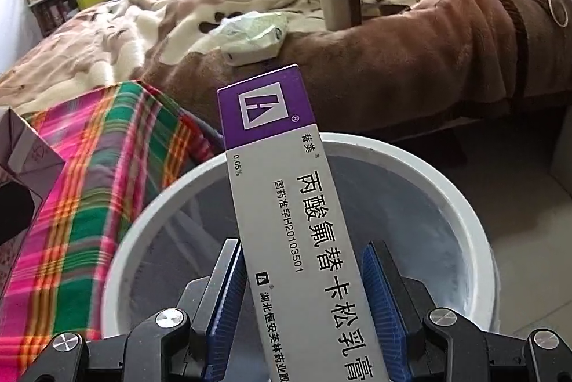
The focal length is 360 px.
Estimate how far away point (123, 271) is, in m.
0.211
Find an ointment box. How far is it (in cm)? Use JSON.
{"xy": [309, 265], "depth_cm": 10.6}
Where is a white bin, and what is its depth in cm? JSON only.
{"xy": [459, 207], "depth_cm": 20.3}
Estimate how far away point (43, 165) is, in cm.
11.0
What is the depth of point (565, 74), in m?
0.598
